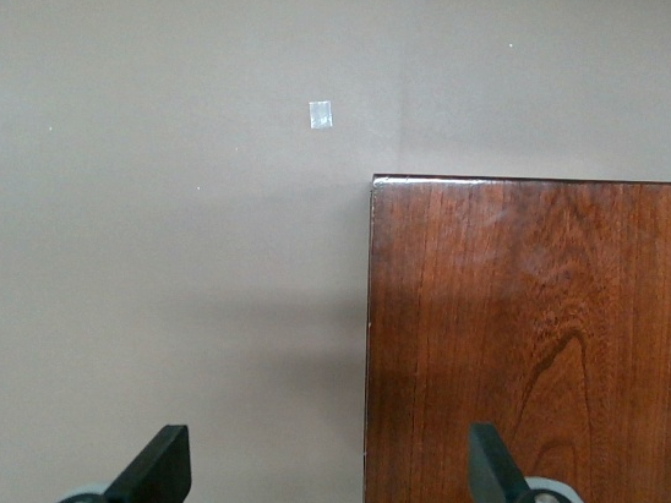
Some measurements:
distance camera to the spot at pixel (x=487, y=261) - 0.348 metres
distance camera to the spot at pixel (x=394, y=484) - 0.370 metres
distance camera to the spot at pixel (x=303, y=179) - 0.555 metres
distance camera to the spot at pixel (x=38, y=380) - 0.601 metres
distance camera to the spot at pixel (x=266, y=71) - 0.544 metres
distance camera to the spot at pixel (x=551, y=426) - 0.360 metres
